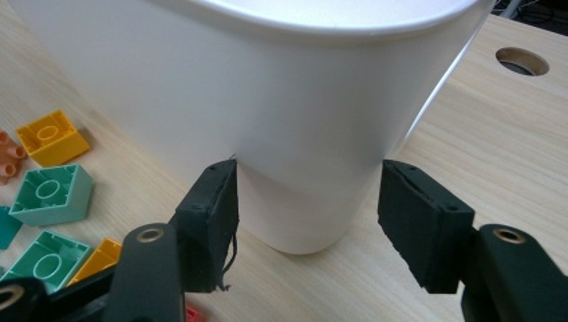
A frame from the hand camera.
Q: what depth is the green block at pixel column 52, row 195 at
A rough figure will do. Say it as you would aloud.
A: Seven inches
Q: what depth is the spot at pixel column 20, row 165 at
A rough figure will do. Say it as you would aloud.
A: Eight inches
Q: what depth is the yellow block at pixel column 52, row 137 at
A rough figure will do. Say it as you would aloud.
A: Eight inches
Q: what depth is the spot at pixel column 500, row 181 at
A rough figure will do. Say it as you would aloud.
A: Eight inches
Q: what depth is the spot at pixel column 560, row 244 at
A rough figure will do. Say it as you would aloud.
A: Seven inches
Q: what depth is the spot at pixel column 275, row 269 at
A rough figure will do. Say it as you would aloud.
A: Seven inches
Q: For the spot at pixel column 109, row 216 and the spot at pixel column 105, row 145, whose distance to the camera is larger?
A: The spot at pixel column 105, row 145
